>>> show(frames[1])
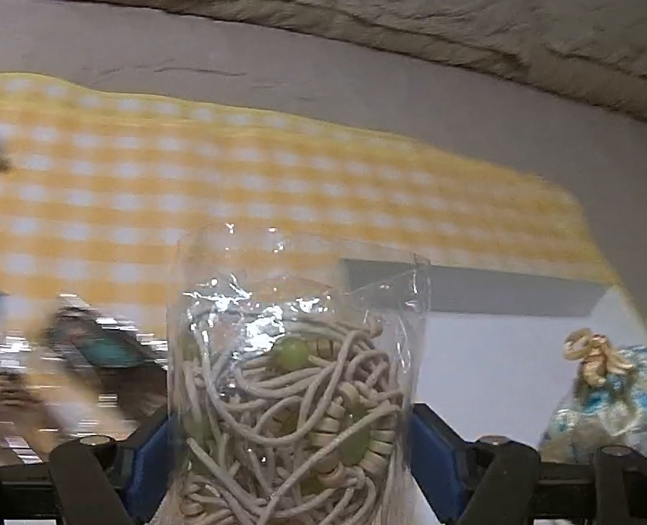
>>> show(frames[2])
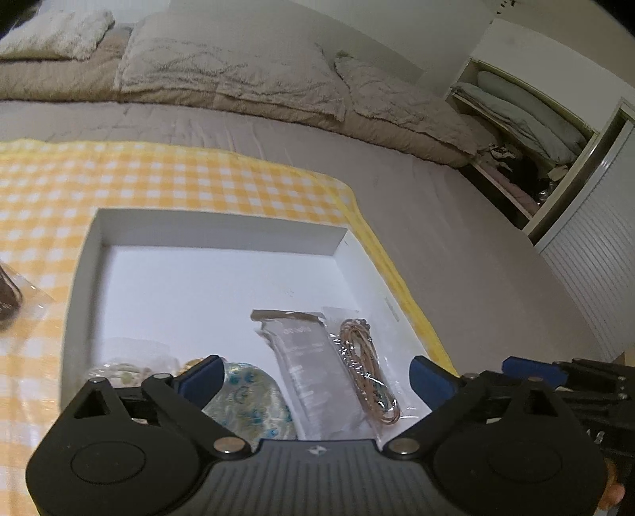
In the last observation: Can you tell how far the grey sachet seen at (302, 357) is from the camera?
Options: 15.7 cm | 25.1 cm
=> 25.1 cm
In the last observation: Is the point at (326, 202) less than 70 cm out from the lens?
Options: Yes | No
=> Yes
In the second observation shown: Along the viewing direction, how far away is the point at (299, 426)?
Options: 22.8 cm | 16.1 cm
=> 22.8 cm
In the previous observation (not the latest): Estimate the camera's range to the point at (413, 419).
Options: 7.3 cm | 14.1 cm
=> 14.1 cm
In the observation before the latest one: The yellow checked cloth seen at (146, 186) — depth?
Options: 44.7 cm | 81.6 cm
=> 44.7 cm
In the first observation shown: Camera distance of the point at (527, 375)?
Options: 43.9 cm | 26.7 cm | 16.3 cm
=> 43.9 cm
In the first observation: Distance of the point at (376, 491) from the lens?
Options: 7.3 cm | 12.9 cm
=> 12.9 cm
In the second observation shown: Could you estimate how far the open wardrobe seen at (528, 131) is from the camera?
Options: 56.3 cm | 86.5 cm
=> 86.5 cm
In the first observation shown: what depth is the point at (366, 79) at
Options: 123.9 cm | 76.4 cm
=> 76.4 cm
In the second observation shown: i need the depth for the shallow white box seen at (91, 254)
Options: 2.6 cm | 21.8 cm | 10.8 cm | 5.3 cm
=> 21.8 cm
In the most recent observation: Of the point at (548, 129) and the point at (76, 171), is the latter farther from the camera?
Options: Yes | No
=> No
